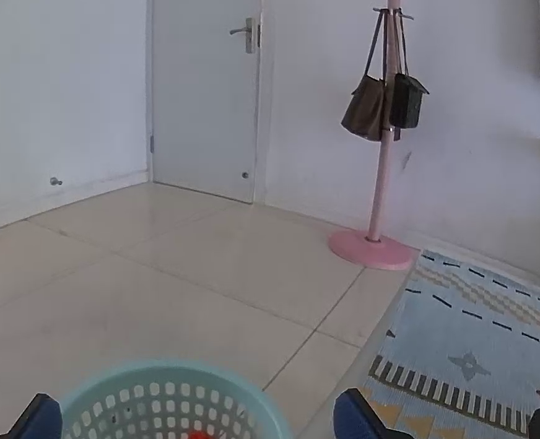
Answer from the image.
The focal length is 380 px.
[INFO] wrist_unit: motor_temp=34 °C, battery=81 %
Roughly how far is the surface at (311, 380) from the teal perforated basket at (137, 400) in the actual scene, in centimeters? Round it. 48
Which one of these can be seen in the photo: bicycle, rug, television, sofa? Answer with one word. Rug
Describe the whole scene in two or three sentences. A room with white walls and a pale tiled floor has a closed white door and a pink stand with two dark bags hanging from it. A patterned blue rug lies on the right. In front, a pale teal basket with holes sits between two dark gripper fingertips, with something red inside.
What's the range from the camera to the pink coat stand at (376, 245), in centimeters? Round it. 157
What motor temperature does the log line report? The log line reports a motor temperature of 34 °C.
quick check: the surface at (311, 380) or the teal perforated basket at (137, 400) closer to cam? teal perforated basket at (137, 400)
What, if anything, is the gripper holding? Nothing, as far as can be seen
